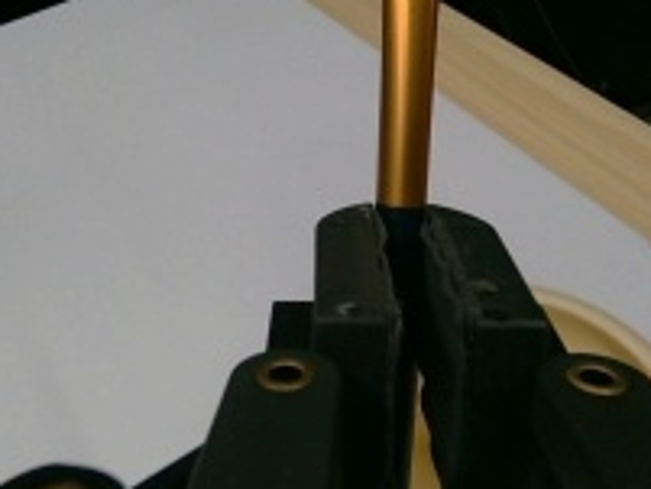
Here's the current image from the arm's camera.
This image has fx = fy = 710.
Can you tell me whether the spot at <202, 270> or the spot at <493, 425> is closer to the camera? Answer: The spot at <493, 425>
What depth would a depth sensor at the camera report for the pencil at <409, 66>? Answer: 8.4 centimetres
Estimate the true distance between the spot at <202, 270> and the pencil at <409, 66>. Answer: 26.5 centimetres
depth of the spot at <228, 95> Answer: 42.4 centimetres
How far does the camera sit from the spot at <111, 195>? Answer: 37.4 centimetres
